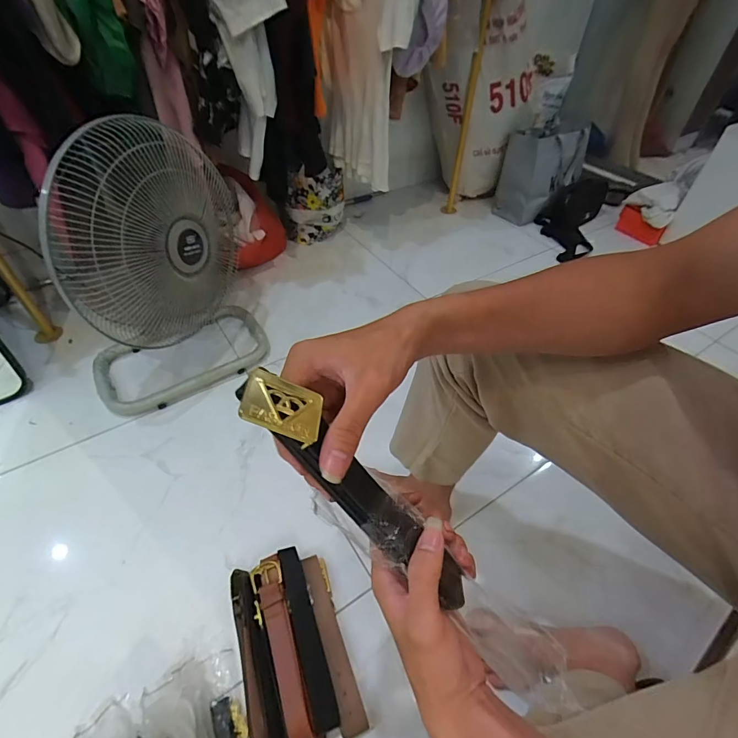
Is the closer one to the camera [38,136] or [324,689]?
[324,689]

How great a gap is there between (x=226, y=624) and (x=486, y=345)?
0.65 m

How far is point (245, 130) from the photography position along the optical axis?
39.58 inches

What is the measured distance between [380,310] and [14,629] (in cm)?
102.1

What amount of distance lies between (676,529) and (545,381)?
0.19 meters

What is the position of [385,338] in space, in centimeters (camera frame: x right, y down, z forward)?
(1.2, -2.1, 28.1)

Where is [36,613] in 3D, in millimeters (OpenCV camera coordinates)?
(-560, 411, 676)

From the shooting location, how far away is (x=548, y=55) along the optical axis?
5.409 ft

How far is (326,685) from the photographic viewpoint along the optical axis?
590 mm

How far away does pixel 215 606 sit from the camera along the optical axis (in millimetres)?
689

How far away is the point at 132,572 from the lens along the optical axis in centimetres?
72.3

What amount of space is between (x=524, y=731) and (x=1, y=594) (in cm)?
86.3

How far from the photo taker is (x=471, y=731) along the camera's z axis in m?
0.26

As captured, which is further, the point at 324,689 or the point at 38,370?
the point at 38,370

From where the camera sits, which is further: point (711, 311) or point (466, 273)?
point (466, 273)

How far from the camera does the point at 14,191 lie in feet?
2.54

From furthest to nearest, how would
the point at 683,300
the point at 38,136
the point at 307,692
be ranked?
the point at 38,136 → the point at 307,692 → the point at 683,300

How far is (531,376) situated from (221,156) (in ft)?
3.85

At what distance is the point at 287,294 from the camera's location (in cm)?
125.6

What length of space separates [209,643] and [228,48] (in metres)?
1.11

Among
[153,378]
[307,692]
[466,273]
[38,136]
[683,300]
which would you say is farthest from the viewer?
[466,273]

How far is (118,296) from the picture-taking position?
0.73 meters

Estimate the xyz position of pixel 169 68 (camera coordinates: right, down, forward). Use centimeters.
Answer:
(-40.6, -61.2, 81.7)
